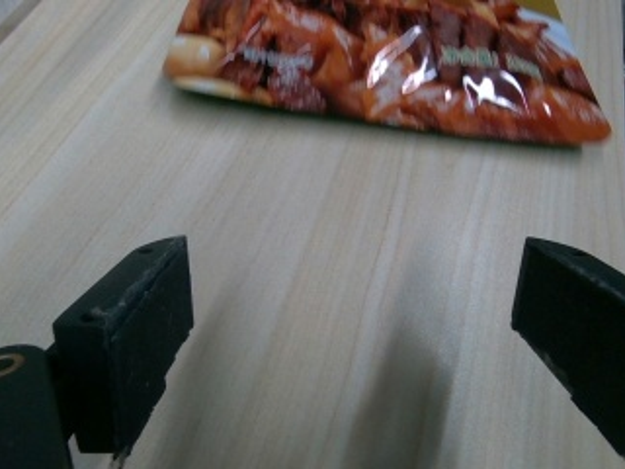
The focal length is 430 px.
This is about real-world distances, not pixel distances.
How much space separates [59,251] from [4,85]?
6.4 centimetres

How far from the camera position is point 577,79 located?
0.540 feet

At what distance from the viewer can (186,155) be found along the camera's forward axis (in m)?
0.138

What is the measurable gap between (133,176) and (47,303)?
0.044 meters

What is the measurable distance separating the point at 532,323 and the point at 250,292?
2.84 inches

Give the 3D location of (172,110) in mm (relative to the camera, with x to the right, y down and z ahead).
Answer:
(-48, -42, 145)

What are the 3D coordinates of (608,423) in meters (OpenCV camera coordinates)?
(0.049, 0.031, 0.069)

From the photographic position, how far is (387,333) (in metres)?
0.122

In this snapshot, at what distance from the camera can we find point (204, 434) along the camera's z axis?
4.12 inches

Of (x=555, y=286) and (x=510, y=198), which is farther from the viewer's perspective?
(x=510, y=198)

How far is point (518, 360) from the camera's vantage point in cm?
12.4

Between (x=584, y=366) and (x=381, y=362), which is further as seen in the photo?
(x=381, y=362)

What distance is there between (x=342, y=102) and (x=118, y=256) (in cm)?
8.9

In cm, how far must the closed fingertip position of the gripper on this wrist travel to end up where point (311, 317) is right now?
2.1

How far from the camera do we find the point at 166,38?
158 millimetres

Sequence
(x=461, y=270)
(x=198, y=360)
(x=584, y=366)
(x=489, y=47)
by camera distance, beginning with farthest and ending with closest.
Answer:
1. (x=489, y=47)
2. (x=461, y=270)
3. (x=198, y=360)
4. (x=584, y=366)

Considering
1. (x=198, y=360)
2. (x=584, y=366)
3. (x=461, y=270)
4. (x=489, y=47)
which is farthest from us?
(x=489, y=47)

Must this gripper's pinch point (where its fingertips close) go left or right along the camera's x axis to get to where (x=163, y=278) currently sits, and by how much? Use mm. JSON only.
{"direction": "left", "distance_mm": 38}

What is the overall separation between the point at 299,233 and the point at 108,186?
60 mm

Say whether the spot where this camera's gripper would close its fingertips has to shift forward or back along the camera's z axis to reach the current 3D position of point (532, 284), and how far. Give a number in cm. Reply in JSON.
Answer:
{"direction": "back", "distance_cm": 2.5}

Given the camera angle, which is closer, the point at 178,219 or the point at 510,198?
the point at 178,219

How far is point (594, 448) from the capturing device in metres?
0.116

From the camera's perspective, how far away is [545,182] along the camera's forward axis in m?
0.155

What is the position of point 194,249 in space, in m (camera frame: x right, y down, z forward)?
(-0.035, 0.004, 0.125)

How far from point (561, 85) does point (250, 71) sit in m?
0.119

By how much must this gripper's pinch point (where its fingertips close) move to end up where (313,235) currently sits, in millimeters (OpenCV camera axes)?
(-10, -7, 19)

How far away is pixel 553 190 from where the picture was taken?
0.154 meters
